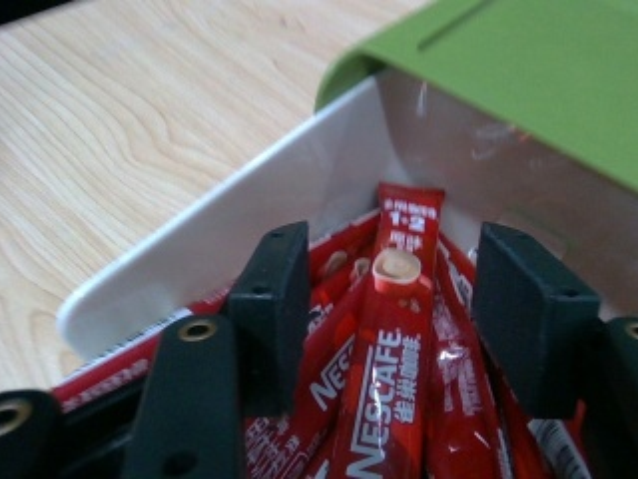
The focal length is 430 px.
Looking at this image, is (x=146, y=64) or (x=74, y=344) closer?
(x=74, y=344)

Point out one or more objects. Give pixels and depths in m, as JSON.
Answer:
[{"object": "lid", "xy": [605, 110], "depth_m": 0.116}, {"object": "white box", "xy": [228, 234], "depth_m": 0.122}]

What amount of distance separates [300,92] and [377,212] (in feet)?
0.590

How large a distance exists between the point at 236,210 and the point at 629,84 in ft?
0.404

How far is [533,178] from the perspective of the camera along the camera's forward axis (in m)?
0.141

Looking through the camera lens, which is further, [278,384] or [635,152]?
[635,152]

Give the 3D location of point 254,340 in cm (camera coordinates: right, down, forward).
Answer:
(-1.1, 1.7, 7.3)

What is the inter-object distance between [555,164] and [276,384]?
111 millimetres

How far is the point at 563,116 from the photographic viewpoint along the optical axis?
0.113 meters

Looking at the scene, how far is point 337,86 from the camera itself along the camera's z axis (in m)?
0.129

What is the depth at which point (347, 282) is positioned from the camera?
0.151 m

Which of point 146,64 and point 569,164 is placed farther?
point 146,64

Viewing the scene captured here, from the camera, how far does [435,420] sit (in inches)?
4.39

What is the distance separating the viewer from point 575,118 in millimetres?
112

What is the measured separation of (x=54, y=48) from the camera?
344 mm

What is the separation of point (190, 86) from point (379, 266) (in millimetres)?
245

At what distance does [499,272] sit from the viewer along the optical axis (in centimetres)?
8.5

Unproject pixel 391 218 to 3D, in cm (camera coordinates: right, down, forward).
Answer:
(2.7, -0.8, 15.6)
